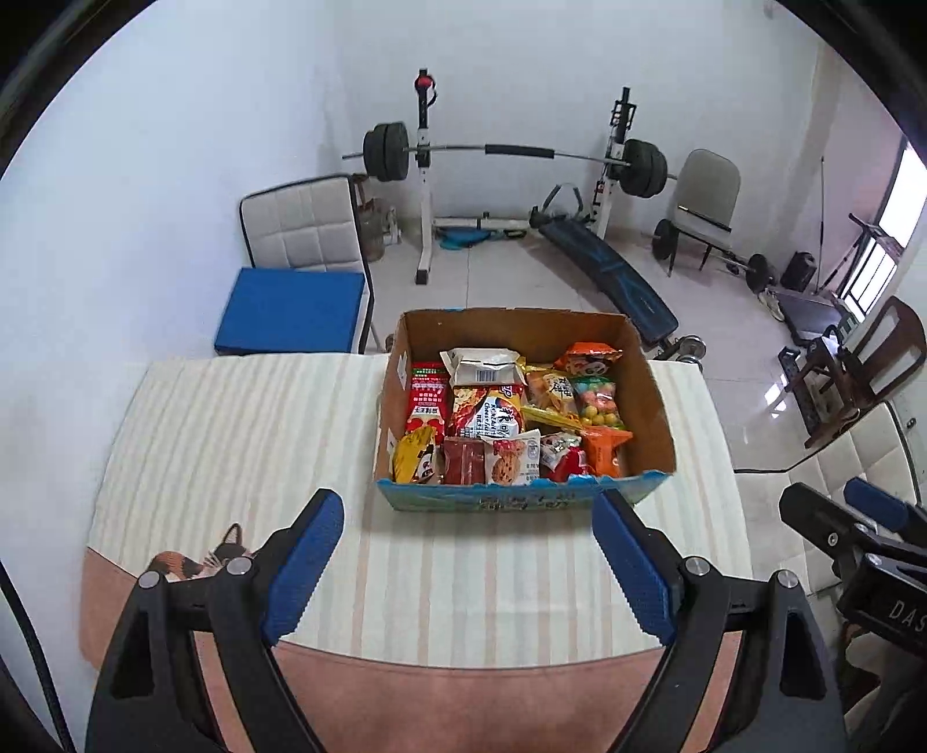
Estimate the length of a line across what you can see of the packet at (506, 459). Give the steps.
Real size ≈ 6.9 cm
Opposite edges: (485, 461), (539, 456)
Apparent size = √((539 − 485)² + (461 − 456)²) = 54 px
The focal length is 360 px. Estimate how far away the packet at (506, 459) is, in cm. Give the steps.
Distance from the camera = focal length × real size / apparent size = 360 × 6.9 / 54 = 46.0 cm
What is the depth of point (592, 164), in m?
1.650
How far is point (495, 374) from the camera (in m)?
0.482
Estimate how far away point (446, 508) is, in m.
0.413
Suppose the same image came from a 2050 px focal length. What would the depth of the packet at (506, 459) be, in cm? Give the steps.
Distance from the camera = focal length × real size / apparent size = 2050 × 6.9 / 54 = 261.9 cm
